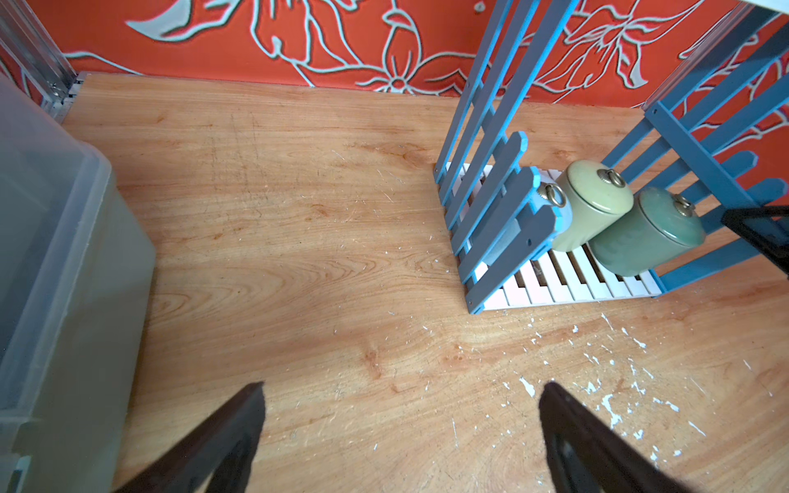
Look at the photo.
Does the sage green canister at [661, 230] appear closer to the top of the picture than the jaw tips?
yes

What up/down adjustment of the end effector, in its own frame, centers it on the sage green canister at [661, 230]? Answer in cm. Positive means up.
-4.1

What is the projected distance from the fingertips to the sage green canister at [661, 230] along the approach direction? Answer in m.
0.212

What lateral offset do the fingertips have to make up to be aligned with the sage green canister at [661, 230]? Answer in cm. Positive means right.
28.8

